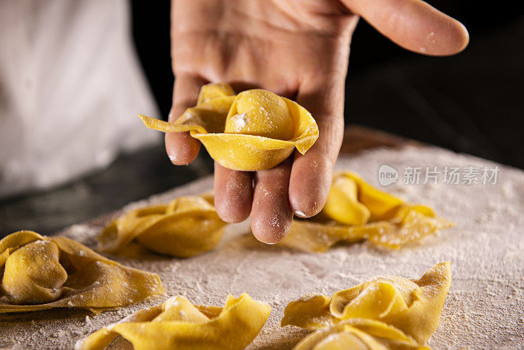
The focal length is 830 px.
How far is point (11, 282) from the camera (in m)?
0.361
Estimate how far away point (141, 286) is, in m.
0.379
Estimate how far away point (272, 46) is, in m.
0.457
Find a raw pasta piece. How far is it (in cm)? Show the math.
Pixel: (244, 126)
Edges: (139, 116), (318, 134)
Size in pixels = √((318 - 139)² + (134 - 116)²) = 180 px
Real size ≈ 8.2 cm
Depth = focal length × real size / size in pixels = 830 × 8.2 / 180 = 37.8 cm
